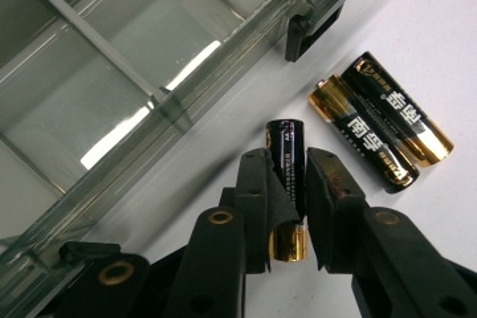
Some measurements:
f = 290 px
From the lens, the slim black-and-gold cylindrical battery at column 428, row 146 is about 105 millimetres away.
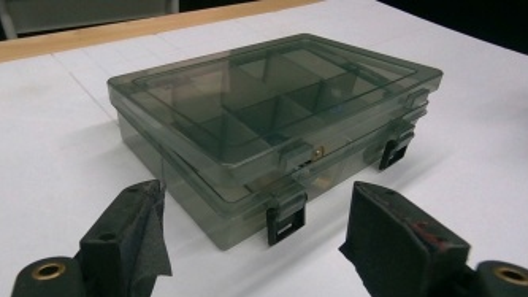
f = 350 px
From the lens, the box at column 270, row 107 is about 245 millimetres away.
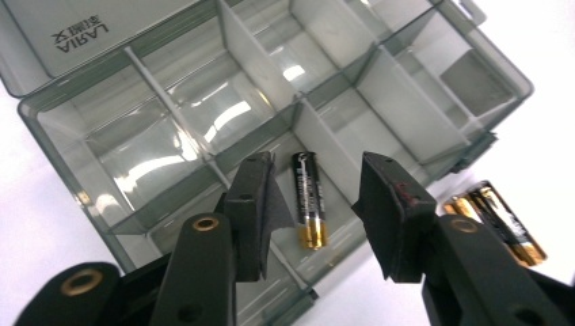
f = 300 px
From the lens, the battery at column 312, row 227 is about 146 millimetres away.
